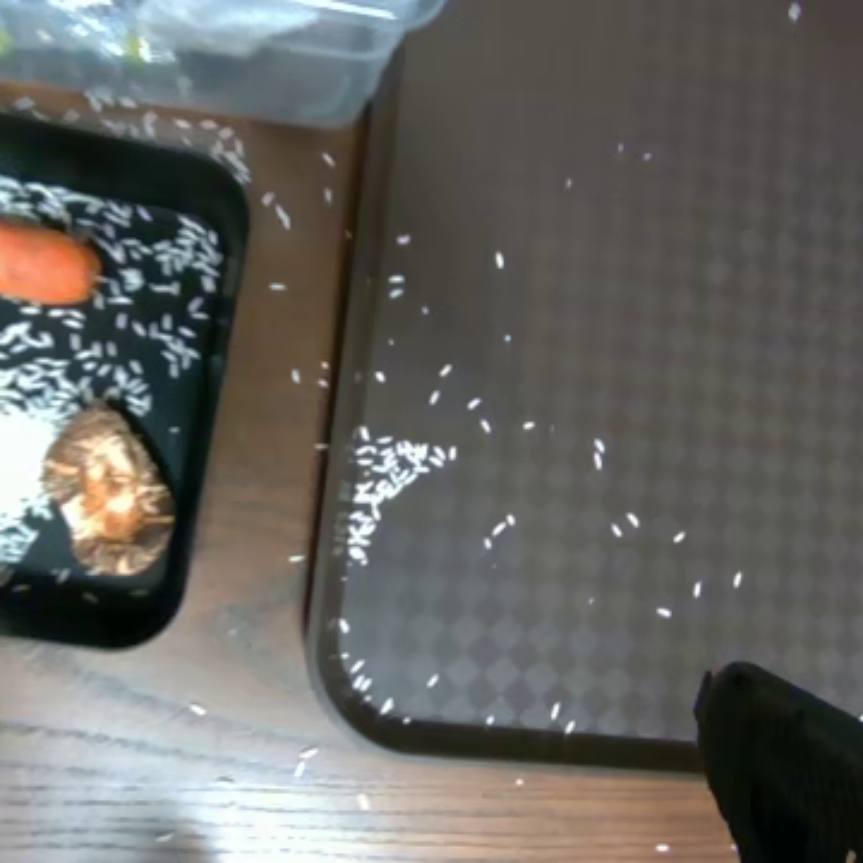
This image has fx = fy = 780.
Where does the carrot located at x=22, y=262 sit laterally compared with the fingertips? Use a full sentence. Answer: The arm's lateral step to align the jaws with the carrot located at x=22, y=262 is 11.7 centimetres left.
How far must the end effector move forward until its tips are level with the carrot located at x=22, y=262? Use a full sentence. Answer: The axial distance from the jaws to the carrot located at x=22, y=262 is 21.9 centimetres.
